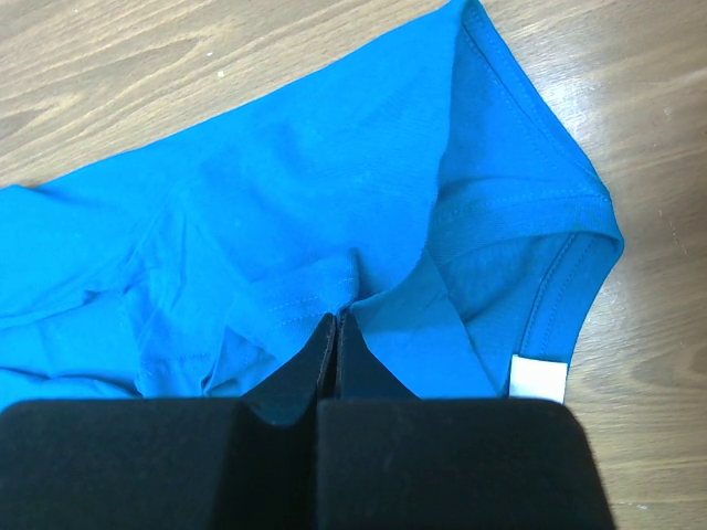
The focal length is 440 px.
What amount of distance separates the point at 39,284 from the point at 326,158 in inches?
7.70

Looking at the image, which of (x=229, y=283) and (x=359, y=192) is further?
(x=229, y=283)

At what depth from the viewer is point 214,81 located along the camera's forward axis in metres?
0.212

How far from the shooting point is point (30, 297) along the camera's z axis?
0.855 feet

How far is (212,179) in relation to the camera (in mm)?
218

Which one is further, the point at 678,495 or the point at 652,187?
the point at 678,495

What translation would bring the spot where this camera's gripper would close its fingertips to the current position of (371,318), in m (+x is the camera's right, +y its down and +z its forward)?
(0.013, 0.003, 0.044)

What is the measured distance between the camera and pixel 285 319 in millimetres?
200

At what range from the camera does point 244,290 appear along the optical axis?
0.217m

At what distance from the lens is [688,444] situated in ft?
0.633

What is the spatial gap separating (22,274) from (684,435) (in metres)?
0.363

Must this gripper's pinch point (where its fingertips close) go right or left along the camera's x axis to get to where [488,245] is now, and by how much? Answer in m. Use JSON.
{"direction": "right", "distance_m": 0.064}

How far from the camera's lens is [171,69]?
0.216m

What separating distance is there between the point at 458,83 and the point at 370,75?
0.125 ft

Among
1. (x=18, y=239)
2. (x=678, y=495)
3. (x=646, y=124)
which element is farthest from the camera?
(x=18, y=239)

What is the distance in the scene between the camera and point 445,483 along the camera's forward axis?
3.0 cm

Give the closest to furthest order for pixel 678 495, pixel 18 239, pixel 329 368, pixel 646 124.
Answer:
pixel 329 368, pixel 646 124, pixel 678 495, pixel 18 239

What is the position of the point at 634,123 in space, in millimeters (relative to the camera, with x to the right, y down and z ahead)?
(114, -59, 175)

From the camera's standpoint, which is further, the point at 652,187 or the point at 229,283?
the point at 229,283

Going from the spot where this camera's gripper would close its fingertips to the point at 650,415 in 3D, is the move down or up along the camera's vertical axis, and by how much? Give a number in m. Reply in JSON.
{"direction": "down", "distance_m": 0.048}

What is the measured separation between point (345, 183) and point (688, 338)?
6.47 inches

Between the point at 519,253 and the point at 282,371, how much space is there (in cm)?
13.0

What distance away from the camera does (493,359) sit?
19.4cm

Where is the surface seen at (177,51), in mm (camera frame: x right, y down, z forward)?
(-89, -107, 213)

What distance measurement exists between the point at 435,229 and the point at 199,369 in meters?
0.150

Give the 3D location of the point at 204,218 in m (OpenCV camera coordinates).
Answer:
(-0.077, -0.025, 0.220)

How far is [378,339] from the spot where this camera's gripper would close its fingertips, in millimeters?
56
